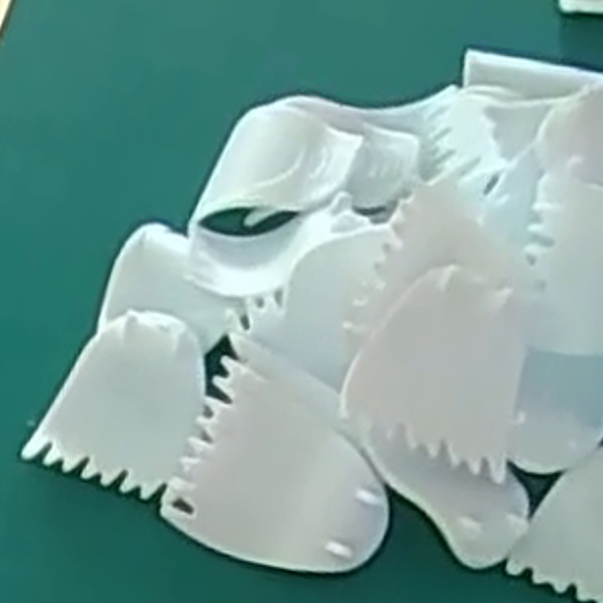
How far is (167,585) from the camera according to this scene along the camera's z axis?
0.331 m

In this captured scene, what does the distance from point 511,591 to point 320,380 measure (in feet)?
0.213

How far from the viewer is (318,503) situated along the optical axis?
335 mm

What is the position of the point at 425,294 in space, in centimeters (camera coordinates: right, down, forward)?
(2.8, -0.1, 34.5)

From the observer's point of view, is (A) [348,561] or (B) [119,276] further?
(B) [119,276]

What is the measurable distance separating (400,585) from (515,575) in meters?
0.026

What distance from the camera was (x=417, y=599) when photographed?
333 millimetres

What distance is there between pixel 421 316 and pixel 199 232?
75 millimetres

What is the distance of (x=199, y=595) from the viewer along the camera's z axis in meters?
0.331

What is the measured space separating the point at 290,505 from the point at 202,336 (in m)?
0.051

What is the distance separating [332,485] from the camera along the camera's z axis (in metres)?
0.335

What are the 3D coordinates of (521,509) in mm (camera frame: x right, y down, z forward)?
(50, 48, 344)

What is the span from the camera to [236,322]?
1.175 ft

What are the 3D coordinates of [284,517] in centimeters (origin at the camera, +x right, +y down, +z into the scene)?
(-0.4, 4.9, 33.5)

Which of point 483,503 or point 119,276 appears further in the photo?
point 119,276

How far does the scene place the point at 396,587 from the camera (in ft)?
1.094

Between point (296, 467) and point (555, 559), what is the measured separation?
0.062m

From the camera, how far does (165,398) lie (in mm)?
352

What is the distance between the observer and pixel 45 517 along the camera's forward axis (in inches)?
13.37

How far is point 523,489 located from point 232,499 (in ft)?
0.223
